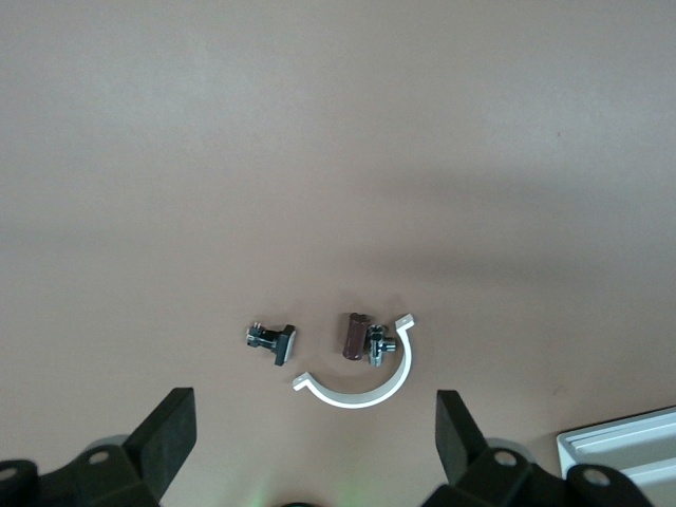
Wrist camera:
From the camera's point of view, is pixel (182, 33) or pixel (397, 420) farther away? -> Pixel (397, 420) is further away.
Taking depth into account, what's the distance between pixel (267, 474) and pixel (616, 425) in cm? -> Best guess: 56 centimetres.
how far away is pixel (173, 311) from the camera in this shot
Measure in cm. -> I'd say 57 centimetres.
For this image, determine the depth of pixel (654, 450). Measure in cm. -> 63 centimetres from the camera.
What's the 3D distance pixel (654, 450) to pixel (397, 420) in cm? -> I'd say 40 centimetres.
